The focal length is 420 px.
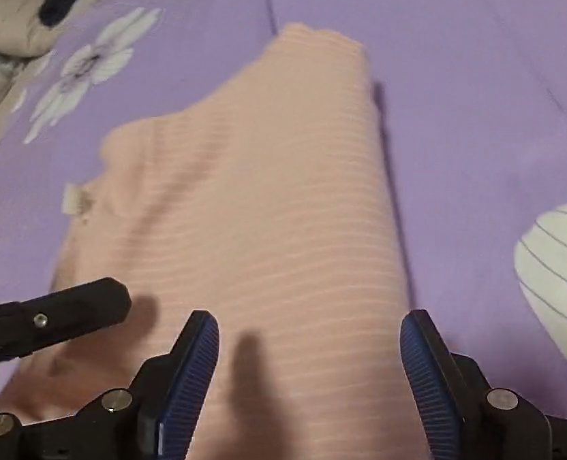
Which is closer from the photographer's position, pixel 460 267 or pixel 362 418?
pixel 362 418

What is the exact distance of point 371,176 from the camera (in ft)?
0.56

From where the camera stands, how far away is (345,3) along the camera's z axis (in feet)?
1.01

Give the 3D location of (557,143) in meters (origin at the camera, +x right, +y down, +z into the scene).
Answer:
(0.127, -0.040, 0.163)

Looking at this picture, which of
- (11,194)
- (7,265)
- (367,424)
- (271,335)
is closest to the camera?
(367,424)

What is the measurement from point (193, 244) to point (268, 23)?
253 mm

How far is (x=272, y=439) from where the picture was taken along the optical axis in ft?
0.41

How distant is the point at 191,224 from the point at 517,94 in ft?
0.58

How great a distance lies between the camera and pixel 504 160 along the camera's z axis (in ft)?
0.56

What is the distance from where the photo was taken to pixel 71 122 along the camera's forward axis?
1.458ft

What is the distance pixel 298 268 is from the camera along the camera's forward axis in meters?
0.15

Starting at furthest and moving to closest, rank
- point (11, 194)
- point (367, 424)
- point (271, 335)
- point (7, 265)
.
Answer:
point (11, 194), point (7, 265), point (271, 335), point (367, 424)

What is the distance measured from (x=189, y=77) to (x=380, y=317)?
0.994 ft

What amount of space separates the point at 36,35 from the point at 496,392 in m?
0.99

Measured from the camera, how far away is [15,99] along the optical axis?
686 mm

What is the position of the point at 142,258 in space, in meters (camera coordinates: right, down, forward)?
(-0.067, 0.014, 0.193)

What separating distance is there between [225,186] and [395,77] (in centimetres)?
12.3

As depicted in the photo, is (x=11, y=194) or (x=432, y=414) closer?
(x=432, y=414)

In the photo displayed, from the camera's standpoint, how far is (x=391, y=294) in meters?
0.14

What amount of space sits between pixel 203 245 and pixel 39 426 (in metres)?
0.12

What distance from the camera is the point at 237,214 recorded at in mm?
182

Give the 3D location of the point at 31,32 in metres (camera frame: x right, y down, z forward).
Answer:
(-0.567, -0.425, 0.731)

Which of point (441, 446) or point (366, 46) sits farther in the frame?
point (366, 46)
